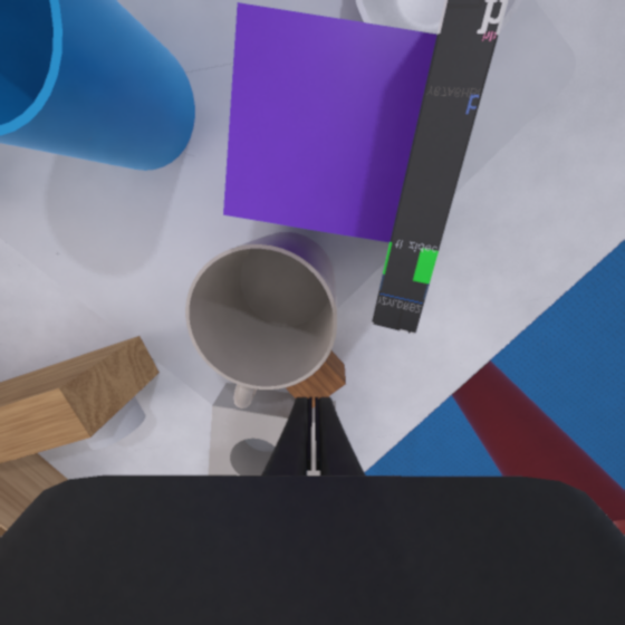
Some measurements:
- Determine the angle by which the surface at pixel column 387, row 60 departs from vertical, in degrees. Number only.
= 90
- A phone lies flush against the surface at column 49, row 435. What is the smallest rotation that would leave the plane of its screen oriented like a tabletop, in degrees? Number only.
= 0
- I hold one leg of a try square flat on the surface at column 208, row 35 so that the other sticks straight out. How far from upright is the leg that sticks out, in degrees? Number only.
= 0
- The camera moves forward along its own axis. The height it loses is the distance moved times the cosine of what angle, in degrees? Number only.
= 18
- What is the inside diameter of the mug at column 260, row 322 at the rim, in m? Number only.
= 0.069
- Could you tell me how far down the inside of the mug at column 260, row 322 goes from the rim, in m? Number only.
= 0.086
